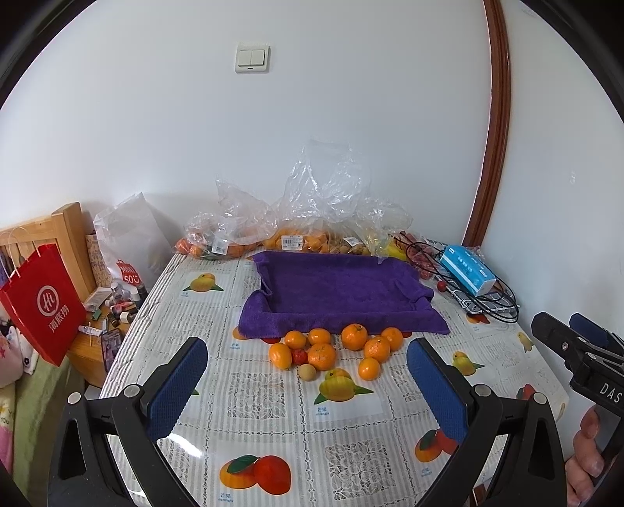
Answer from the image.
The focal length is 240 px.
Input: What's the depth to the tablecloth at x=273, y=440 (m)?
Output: Approx. 0.237 metres
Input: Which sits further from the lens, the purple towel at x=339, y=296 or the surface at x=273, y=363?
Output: The purple towel at x=339, y=296
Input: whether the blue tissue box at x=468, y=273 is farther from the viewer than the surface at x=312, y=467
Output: Yes
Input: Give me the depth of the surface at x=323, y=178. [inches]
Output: Approx. 19.7 inches
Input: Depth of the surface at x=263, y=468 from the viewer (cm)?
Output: Approx. 20.1 centimetres
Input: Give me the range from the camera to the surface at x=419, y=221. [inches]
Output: Approx. 28.9 inches
